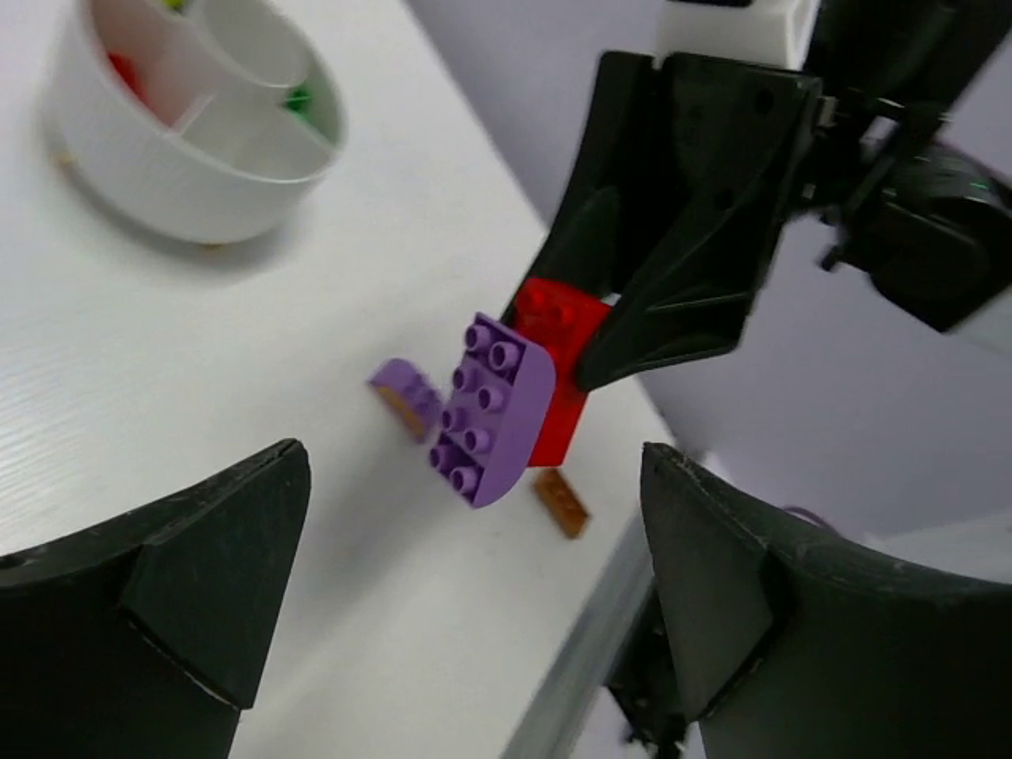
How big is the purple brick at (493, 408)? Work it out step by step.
True size ≈ 6.0 cm
Edge pixels: (464, 497), (518, 336)
Apparent size = √((518 − 464)² + (497 − 336)²) = 170 px
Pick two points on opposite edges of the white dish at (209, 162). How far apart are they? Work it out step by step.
True size ≈ 15.6 cm
Edge pixels: (56, 122), (342, 122)
Apparent size = 342 − 56 = 286 px
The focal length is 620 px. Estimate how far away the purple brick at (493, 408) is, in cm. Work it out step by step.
Distance = focal length × true size ÷ apparent size = 620 × 6.0 ÷ 170 = 21.9 cm
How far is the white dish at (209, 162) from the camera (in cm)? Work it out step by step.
Distance = focal length × true size ÷ apparent size = 620 × 15.6 ÷ 286 = 33.8 cm
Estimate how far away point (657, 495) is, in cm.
13.3
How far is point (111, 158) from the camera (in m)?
0.318
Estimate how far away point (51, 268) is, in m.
0.332
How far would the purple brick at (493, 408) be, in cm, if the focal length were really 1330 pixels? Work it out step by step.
Distance = focal length × true size ÷ apparent size = 1330 × 6.0 ÷ 170 = 46.9 cm
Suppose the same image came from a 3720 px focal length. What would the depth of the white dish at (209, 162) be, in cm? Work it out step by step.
Distance = focal length × true size ÷ apparent size = 3720 × 15.6 ÷ 286 = 202.9 cm
